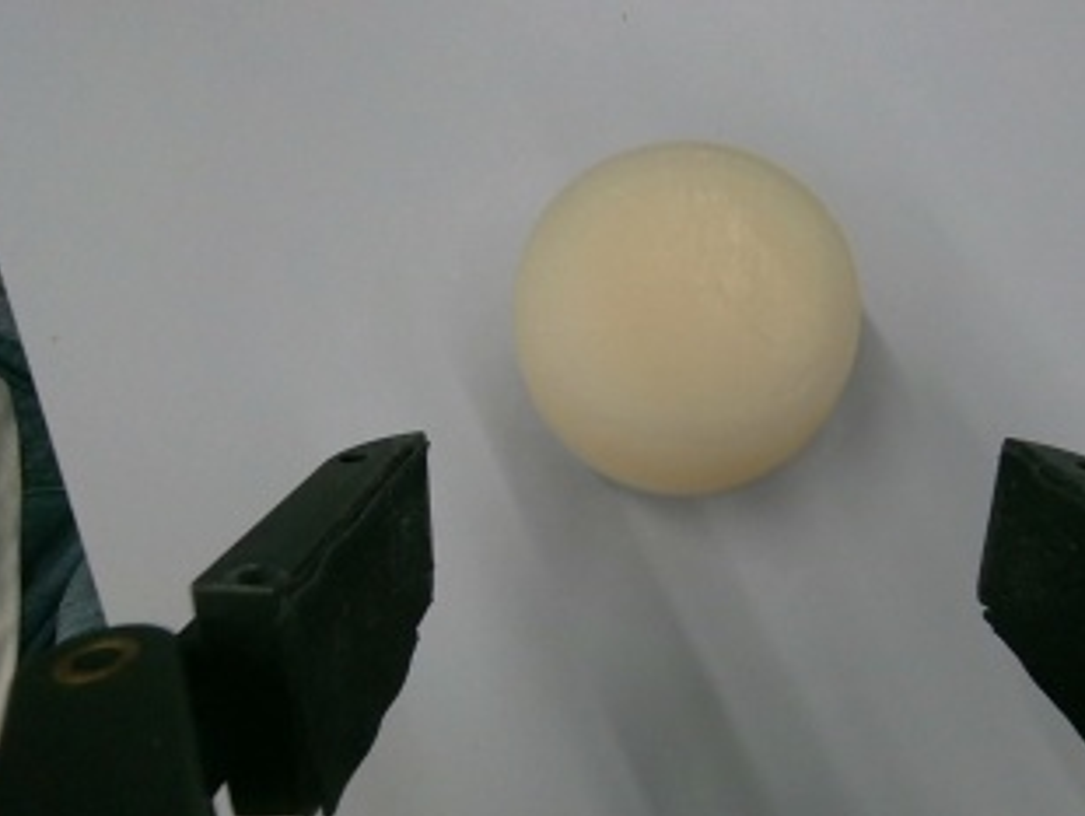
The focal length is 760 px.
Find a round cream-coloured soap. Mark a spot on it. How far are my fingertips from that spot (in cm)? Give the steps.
Where the fingertips would meet: pixel (692, 464), depth ≈ 11.2 cm
Round cream-coloured soap: pixel (687, 295), depth ≈ 13.1 cm
Ahead = object depth - fingertip depth = 13.1 - 11.2 = 1.9 cm
Right of the fingertips ≈ 0.1 cm
Down from the fingertips ≈ -2.8 cm
Straight-line distance = √(ahead² + right² + down²) = √(1.9² + 0.1² + (-2.8)²) = 3.4 cm
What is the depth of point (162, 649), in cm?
6.2
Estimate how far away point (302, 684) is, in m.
0.065
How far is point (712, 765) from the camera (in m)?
0.144
